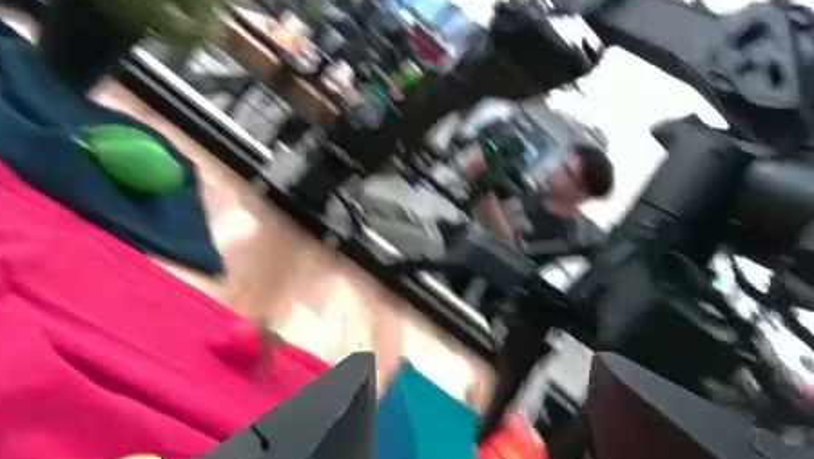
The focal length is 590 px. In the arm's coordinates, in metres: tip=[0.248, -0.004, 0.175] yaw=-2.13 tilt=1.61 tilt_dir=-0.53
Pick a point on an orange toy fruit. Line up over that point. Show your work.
Orange toy fruit: pixel (512, 454)
Going straight down, the gripper lands: below the image
Offset right in the image ≈ 0.106 m
Offset up in the image ≈ 0.177 m
Image right, in the arm's axes = (cos(yaw), sin(yaw)) = (cos(-2.13), sin(-2.13)) = (-0.531, -0.848)
Image up, in the arm's axes = (-sin(yaw), cos(yaw)) = (0.848, -0.531)
Move = offset right × image right + offset up × image up = 0.106 × (-0.531, -0.848) + 0.177 × (0.848, -0.531) = (0.094, -0.184) m
Target = tip + move = (0.248, -0.004) + (0.094, -0.184) = (0.342, -0.188) m
Length of the move = √(0.094² + (-0.184)²) = 0.207 m
Lined up already (within 0.02 m)? 0.207 ≥ 0.02, so no
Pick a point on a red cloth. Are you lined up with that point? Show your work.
Red cloth: pixel (51, 363)
Going straight down, the gripper lands: below the image
Offset right in the image ≈ -0.106 m
Offset up in the image ≈ 0.151 m
Image right, in the arm's axes = (cos(yaw), sin(yaw)) = (cos(-2.13), sin(-2.13)) = (-0.531, -0.848)
Image up, in the arm's axes = (-sin(yaw), cos(yaw)) = (0.848, -0.531)
Move = offset right × image right + offset up × image up = -0.106 × (-0.531, -0.848) + 0.151 × (0.848, -0.531) = (0.184, 0.010) m
Target = tip + move = (0.248, -0.004) + (0.184, 0.010) = (0.432, 0.006) m
Length of the move = √(0.184² + 0.010²) = 0.184 m
Lined up (within 0.02 m)? 0.184 ≥ 0.02, so no
